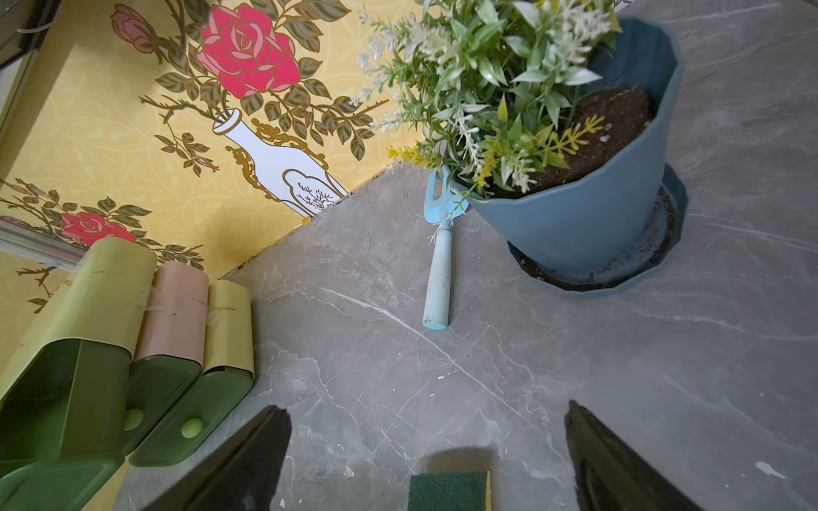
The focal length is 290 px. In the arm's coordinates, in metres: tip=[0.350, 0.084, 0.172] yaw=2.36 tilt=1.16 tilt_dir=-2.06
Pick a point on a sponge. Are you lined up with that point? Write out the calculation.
Sponge: at (444, 490)
Spot straight below the gripper: (548, 450)
Offset right in the picture ≈ -0.074 m
Offset up in the picture ≈ -0.023 m
Picture right, in the arm's axes = (cos(yaw), sin(yaw)) = (cos(2.36), sin(2.36)) = (-0.710, 0.704)
Picture up, in the arm's axes = (-sin(yaw), cos(yaw)) = (-0.704, -0.710)
Move = offset right × picture right + offset up × picture up = -0.074 × (-0.710, 0.704) + (-0.023) × (-0.704, -0.710) = (0.069, -0.036) m
Goal = tip + move = (0.350, 0.084) + (0.069, -0.036) = (0.419, 0.048) m
Distance to move = √(0.069² + (-0.036)²) = 0.078 m
Lined up (within 0.02 m)? 0.078 ≥ 0.02, so no
